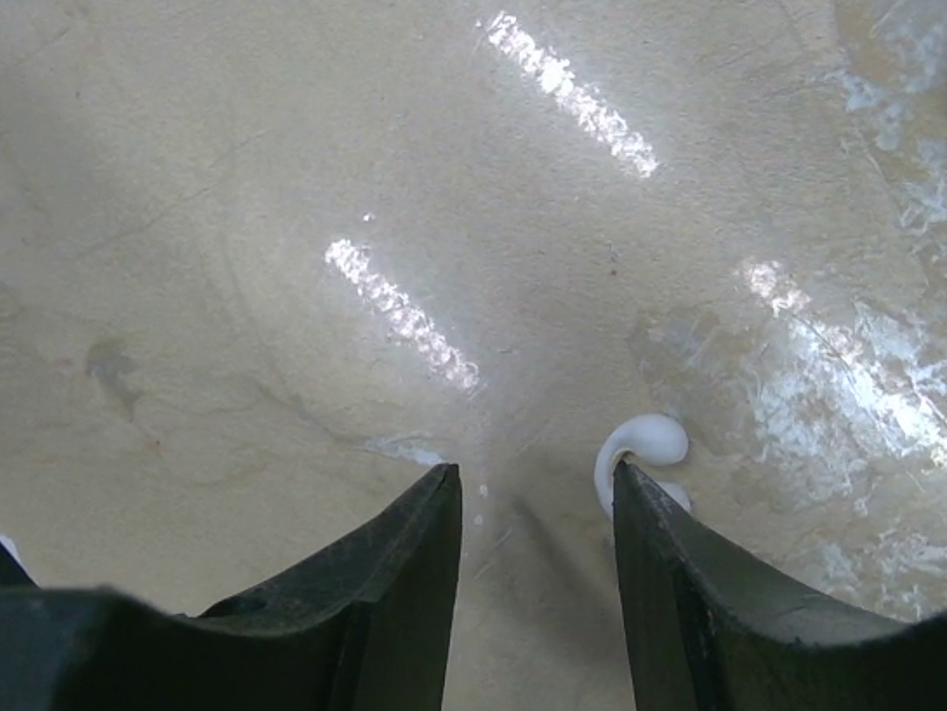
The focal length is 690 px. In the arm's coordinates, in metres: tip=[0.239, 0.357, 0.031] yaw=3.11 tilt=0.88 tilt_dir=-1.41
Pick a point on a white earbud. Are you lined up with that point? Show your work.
White earbud: pixel (654, 438)
Spot straight below the gripper: (554, 468)
Error right in the picture: about 0.025 m
Error up in the picture: about 0.008 m
Picture right, in the arm's axes = (cos(yaw), sin(yaw)) = (cos(3.11), sin(3.11)) = (-1.000, 0.032)
Picture up, in the arm's axes = (-sin(yaw), cos(yaw)) = (-0.032, -1.000)
Move = error right * picture right + error up * picture up = 0.025 * (-1.000, 0.032) + 0.008 * (-0.032, -1.000) = (-0.025, -0.007) m
New position = tip + move = (0.239, 0.357) + (-0.025, -0.007) = (0.214, 0.350) m
Length of the move = sqrt((-0.025)^2 + (-0.007)^2) = 0.026 m
Lined up (within 0.02 m)? 0.026 >= 0.02, so no
